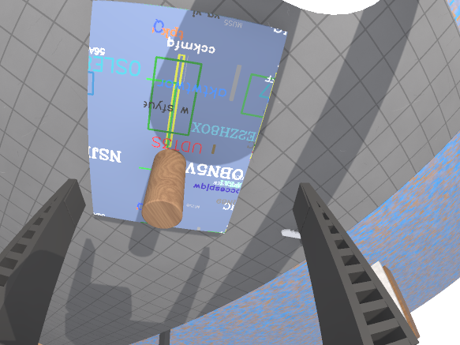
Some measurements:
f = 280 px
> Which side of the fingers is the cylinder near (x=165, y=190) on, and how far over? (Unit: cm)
left 1.4 centimetres
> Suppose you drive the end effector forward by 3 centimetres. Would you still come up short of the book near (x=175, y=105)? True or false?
true
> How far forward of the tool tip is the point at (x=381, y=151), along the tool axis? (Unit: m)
0.083 metres
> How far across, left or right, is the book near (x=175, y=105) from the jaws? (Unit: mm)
left 11 millimetres
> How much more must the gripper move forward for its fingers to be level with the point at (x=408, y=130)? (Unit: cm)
8.4 centimetres
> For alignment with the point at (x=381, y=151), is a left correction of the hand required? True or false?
false
